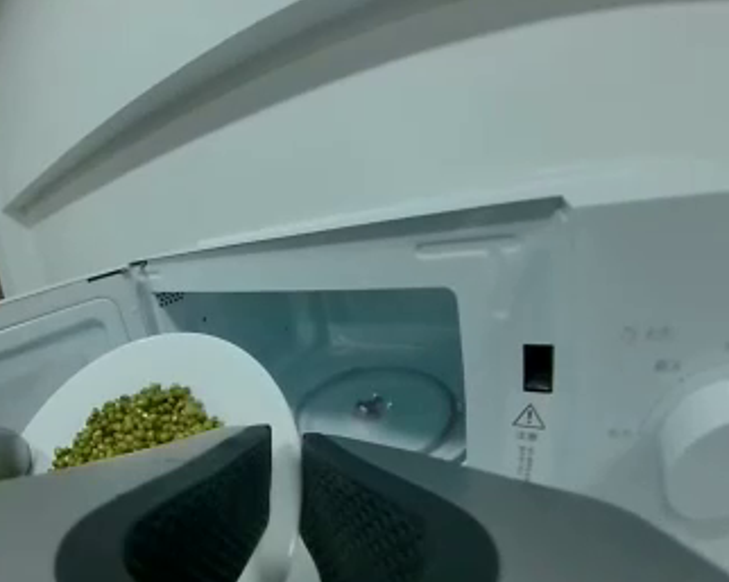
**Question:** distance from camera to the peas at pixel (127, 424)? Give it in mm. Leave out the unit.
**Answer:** 122

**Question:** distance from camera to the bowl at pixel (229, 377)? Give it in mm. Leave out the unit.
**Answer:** 132

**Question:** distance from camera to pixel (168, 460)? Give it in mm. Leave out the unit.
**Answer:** 77

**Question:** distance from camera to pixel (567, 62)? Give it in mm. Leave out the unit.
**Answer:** 623

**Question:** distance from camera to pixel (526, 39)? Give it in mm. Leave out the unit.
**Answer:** 631

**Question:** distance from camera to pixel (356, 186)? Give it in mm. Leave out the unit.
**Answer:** 865

